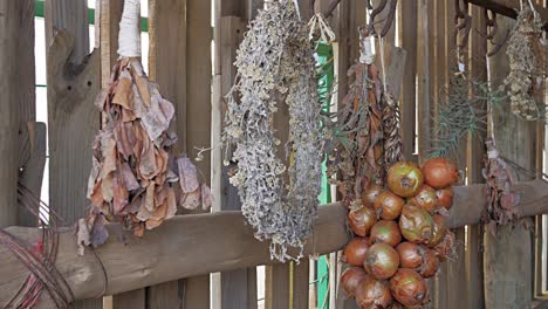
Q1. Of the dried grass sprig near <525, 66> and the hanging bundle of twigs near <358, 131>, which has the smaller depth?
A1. The hanging bundle of twigs

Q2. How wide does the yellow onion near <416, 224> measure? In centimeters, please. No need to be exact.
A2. About 8 cm

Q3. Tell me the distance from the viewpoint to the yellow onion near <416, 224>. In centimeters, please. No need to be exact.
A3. About 176 cm

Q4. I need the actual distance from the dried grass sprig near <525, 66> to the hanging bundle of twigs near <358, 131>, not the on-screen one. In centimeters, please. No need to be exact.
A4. About 85 cm

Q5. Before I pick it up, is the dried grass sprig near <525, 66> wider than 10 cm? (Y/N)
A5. N

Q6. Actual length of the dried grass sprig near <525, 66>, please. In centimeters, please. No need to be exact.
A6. About 29 cm

